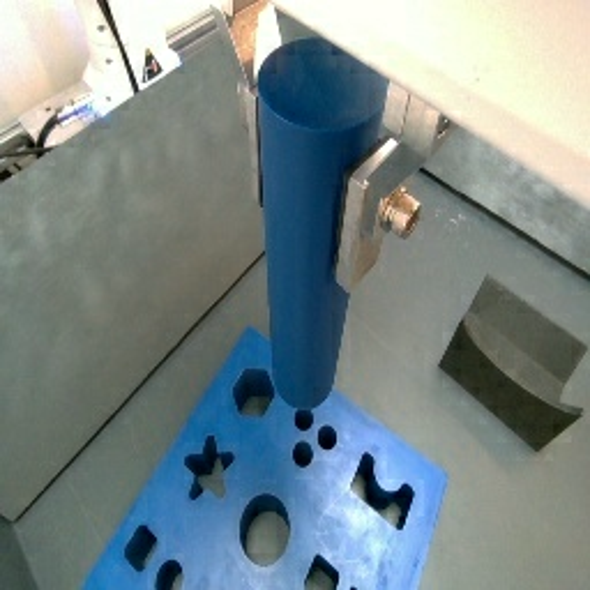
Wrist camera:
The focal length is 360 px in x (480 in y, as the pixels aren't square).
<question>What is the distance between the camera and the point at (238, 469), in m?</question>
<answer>It's 0.330 m away.</answer>
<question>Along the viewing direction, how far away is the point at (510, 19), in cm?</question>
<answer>Depth: 6.5 cm.</answer>
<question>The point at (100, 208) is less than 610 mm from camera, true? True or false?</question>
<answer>true</answer>
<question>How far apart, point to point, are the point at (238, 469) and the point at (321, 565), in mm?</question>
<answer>I get 96 mm.</answer>
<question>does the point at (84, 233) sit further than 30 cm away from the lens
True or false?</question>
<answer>true</answer>
